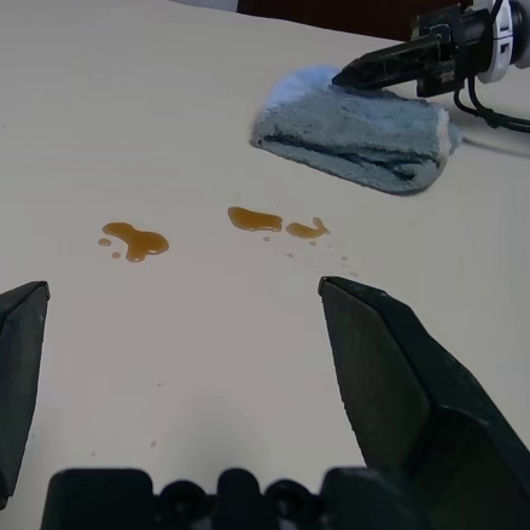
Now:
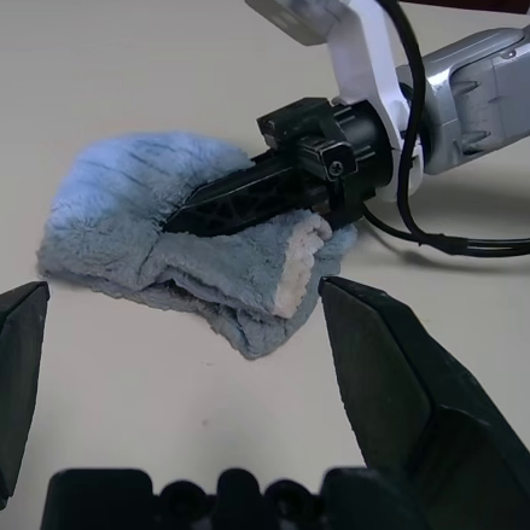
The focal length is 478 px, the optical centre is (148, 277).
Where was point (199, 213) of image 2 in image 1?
moved
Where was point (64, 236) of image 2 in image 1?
moved
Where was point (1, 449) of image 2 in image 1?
on the gripper
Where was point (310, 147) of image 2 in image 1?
moved
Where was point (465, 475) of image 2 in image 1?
on the gripper
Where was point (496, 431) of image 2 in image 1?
on the gripper
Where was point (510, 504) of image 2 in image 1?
on the gripper
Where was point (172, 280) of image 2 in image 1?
moved
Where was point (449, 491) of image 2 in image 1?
on the gripper
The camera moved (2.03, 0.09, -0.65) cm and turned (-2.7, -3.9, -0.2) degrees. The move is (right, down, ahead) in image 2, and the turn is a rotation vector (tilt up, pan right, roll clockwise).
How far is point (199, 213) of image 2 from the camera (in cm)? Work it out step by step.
In image 1: it moved, so can't triangulate
Estimated depth ≈ 25.8 cm
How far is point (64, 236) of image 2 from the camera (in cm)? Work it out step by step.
In image 1: it moved, so can't triangulate
Estimated depth ≈ 26.3 cm
